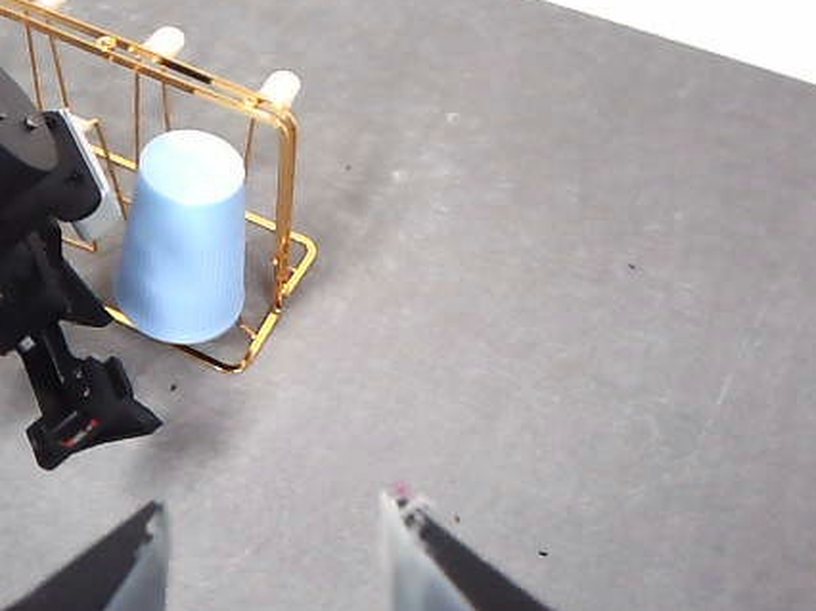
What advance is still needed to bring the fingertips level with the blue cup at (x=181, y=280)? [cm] 34.8
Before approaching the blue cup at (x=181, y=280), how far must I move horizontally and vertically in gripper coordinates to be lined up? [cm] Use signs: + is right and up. -6.1, -6.3
